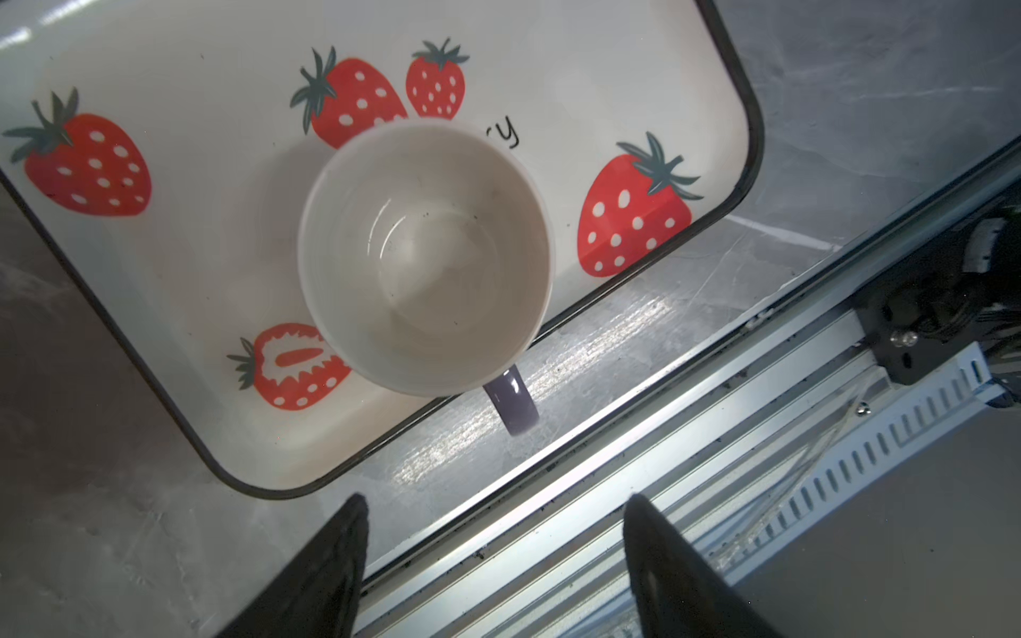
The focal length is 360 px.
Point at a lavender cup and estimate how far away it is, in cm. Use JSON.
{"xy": [426, 259], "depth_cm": 20.1}
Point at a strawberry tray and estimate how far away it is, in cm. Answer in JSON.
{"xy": [182, 277], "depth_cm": 19.2}
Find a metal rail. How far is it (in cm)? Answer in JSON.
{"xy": [608, 497], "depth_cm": 23.7}
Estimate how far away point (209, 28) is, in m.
0.185
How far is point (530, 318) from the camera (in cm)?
13.6
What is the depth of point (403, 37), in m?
0.196
